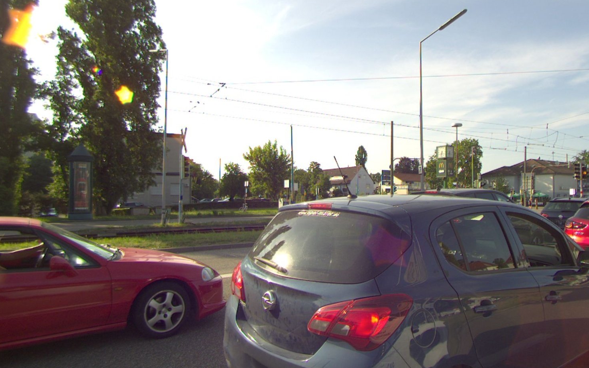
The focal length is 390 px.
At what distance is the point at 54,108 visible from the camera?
35.6 m

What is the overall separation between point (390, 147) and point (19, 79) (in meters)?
36.3

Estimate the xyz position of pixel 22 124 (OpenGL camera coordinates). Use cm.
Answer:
(-2285, 482, -3382)

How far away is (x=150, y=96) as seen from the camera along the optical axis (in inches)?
1545

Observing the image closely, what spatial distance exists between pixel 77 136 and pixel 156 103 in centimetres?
784

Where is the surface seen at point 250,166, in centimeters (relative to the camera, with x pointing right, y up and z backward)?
(-697, 267, -6322)

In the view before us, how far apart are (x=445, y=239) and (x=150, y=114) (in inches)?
1585

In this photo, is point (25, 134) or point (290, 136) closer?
point (25, 134)

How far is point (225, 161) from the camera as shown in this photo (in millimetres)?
56517

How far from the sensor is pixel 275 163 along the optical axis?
2374 inches

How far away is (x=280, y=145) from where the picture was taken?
63632 millimetres

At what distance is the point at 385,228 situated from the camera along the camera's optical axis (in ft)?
6.82

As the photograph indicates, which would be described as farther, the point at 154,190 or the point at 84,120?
the point at 154,190

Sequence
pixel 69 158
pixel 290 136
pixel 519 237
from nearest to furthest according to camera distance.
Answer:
pixel 519 237 → pixel 69 158 → pixel 290 136

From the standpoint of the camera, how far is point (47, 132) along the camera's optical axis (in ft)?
116

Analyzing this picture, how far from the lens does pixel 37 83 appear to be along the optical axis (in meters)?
32.8

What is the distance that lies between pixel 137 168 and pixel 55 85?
9873 millimetres

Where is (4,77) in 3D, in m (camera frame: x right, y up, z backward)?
(-24.88, 8.84, -34.65)

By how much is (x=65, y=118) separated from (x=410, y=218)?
132 feet

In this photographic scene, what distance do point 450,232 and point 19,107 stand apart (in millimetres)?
42843

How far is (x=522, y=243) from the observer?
12.8ft

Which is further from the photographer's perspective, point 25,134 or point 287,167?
point 287,167

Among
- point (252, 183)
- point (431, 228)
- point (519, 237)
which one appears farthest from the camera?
point (252, 183)
